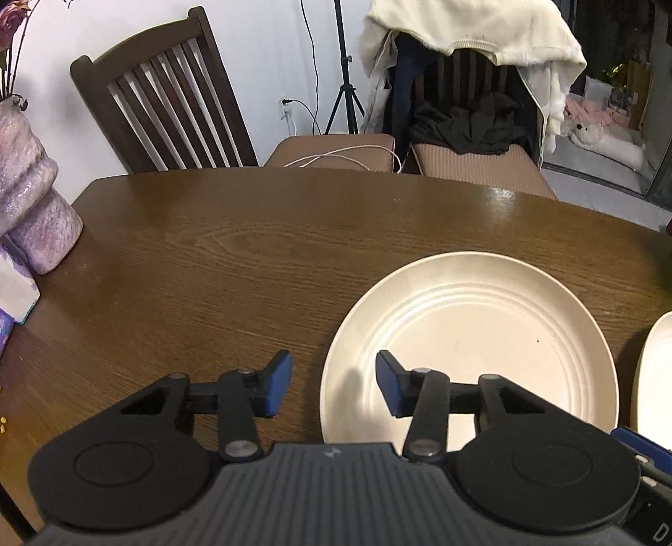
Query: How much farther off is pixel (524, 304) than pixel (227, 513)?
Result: The difference in camera distance, pixel (524, 304) minus pixel (227, 513), is 159 mm.
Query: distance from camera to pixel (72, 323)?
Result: The picture puts pixel (72, 323) at a depth of 252 mm.
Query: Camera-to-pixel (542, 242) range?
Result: The camera sees pixel (542, 242) at a depth of 246 mm.
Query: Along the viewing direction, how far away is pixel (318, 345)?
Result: The estimated depth of pixel (318, 345) from the camera is 216 mm.
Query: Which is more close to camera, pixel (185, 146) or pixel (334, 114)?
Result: Between pixel (185, 146) and pixel (334, 114), the one that comes first in depth is pixel (185, 146).
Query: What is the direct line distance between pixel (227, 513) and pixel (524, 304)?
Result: A straight line from pixel (227, 513) to pixel (524, 304) would be 225 mm long.
